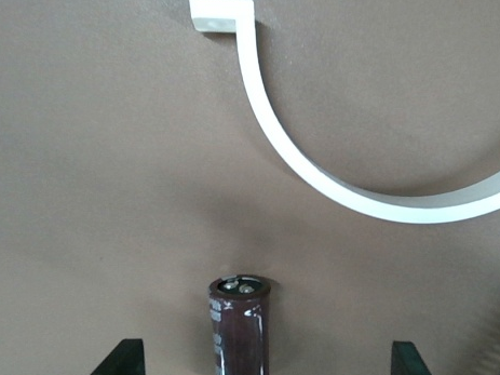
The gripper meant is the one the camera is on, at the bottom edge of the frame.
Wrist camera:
Aligning the claw with the dark cylindrical capacitor near (239, 297) in the gripper frame takes 0.6 inches left and 0.7 inches up.
Along the camera's viewing axis, the dark cylindrical capacitor near (239, 297) is 7.5 inches out.
